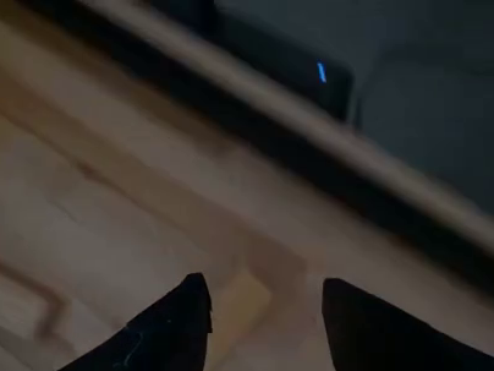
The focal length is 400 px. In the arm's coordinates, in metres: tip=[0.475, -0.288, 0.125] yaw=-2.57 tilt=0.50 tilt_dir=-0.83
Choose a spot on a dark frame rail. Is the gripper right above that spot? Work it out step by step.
Dark frame rail: pixel (351, 185)
Where the gripper would land: (268, 282)
Error right in the image ≈ 0.050 m
Error up in the image ≈ 0.058 m
Image right, in the arm's axes = (cos(yaw), sin(yaw)) = (cos(-2.57), sin(-2.57)) = (-0.841, -0.541)
Image up, in the arm's axes = (-sin(yaw), cos(yaw)) = (0.541, -0.841)
Move = error right · image right + error up · image up = 0.050 · (-0.841, -0.541) + 0.058 · (0.541, -0.841) = (-0.011, -0.076) m
Goal = tip + move = (0.475, -0.288) + (-0.011, -0.076) = (0.464, -0.364) m
Distance to move = √((-0.011)² + (-0.076)²) = 0.077 m
Lined up (within 0.02 m)? 0.077 ≥ 0.02, so no
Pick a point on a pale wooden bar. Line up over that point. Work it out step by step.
Pale wooden bar: pixel (243, 311)
Where the gripper would land: (268, 282)
Error right in the image ≈ -0.014 m
Error up in the image ≈ -0.017 m
Image right, in the arm's axes = (cos(yaw), sin(yaw)) = (cos(-2.57), sin(-2.57)) = (-0.841, -0.541)
Image up, in the arm's axes = (-sin(yaw), cos(yaw)) = (0.541, -0.841)
Move = error right · image right + error up · image up = -0.014 · (-0.841, -0.541) + (-0.017) · (0.541, -0.841) = (0.003, 0.022) m
Goal = tip + move = (0.475, -0.288) + (0.003, 0.022) = (0.478, -0.266) m
Distance to move = √(0.003² + 0.022²) = 0.022 m
Lined up before moving (within 0.02 m)? 0.022 ≥ 0.02, so no
